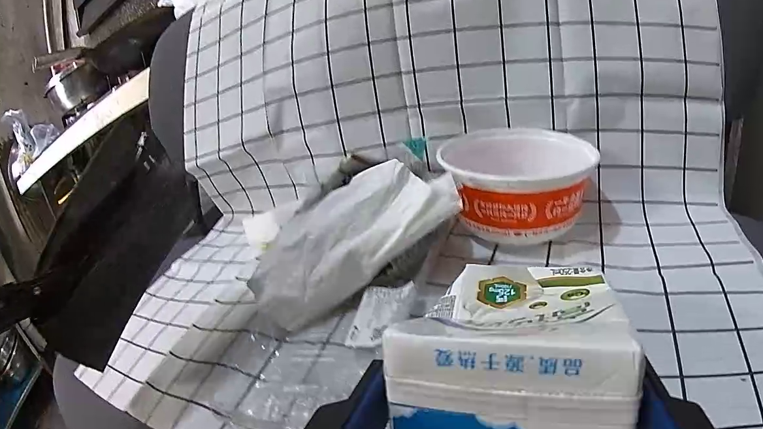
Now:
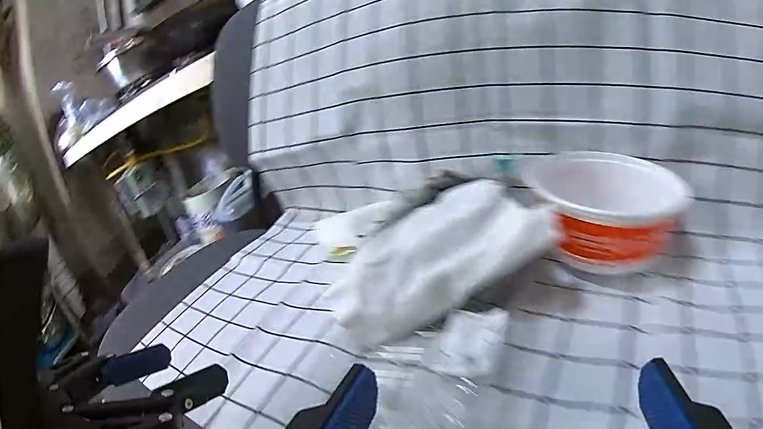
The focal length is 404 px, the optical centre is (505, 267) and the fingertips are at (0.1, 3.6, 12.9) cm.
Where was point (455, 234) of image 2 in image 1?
[362, 213]
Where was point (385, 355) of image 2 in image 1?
[305, 336]
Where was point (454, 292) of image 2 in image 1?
[364, 268]
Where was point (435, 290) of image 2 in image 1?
[344, 268]
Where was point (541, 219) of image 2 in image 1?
[442, 190]
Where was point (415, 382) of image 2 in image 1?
[328, 358]
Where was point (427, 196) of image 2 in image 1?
[338, 181]
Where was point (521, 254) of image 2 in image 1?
[421, 224]
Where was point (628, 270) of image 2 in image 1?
[542, 238]
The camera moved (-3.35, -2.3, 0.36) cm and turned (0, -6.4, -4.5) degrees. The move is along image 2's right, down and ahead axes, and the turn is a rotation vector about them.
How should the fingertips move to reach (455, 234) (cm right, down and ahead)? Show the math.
In image 1: (362, 213)
Lens distortion: too large to triangulate
Depth ≈ 28.2 cm
Right of the camera = (x - centre x) · depth / focal length = (455 - 505) · 28.2 / 404 = -3.5 cm
Down from the camera = (y - centre y) · depth / focal length = (234 - 267) · 28.2 / 404 = -2.3 cm
Offset = (right, down, depth) - fingertips = (-3.5, -2.3, 28.2) - (0.1, 3.6, 12.9) = (-3.6, -5.9, 15.3) cm
Between the fingers? no
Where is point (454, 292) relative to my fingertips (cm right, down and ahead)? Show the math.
In image 1: (364, 268)
Lens distortion: too large to triangulate
Depth ≈ 28.1 cm
Right of the camera = (x - centre x) · depth / focal length = (454 - 505) · 28.1 / 404 = -3.5 cm
Down from the camera = (y - centre y) · depth / focal length = (292 - 267) · 28.1 / 404 = 1.7 cm
Offset = (right, down, depth) - fingertips = (-3.5, 1.7, 28.1) - (0.1, 3.6, 12.9) = (-3.6, -1.9, 15.2) cm
Between the fingers? no
